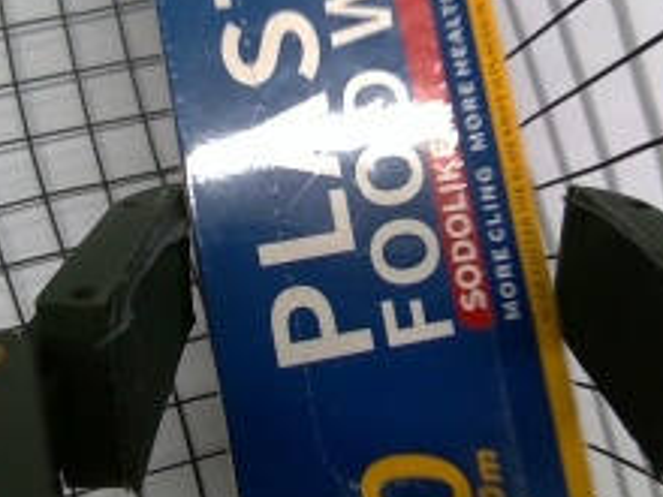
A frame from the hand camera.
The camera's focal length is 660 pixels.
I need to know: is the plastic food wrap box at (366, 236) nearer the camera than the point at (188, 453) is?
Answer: yes
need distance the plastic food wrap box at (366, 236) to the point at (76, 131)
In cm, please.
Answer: about 10.1cm
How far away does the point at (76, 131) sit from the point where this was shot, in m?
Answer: about 0.154m
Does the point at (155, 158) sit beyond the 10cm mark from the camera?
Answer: yes
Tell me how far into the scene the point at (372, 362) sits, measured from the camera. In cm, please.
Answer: about 8.1cm
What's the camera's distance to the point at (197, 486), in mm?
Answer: about 154mm
